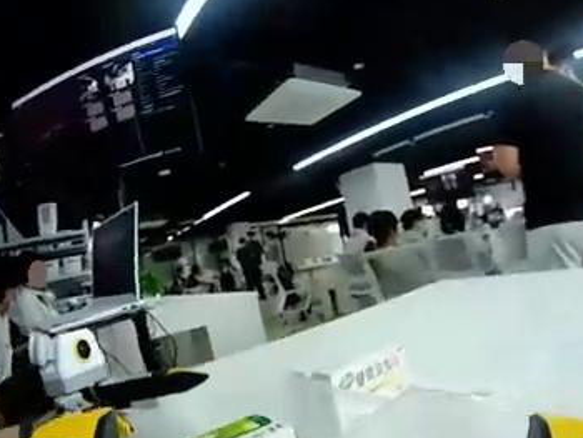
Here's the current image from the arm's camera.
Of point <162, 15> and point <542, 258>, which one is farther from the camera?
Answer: point <162, 15>
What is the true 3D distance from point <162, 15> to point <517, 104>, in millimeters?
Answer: 2371
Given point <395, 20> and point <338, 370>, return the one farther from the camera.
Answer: point <395, 20>
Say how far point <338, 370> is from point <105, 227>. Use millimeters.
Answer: 897
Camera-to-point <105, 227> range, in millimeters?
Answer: 965
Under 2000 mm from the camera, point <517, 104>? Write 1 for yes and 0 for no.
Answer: 1
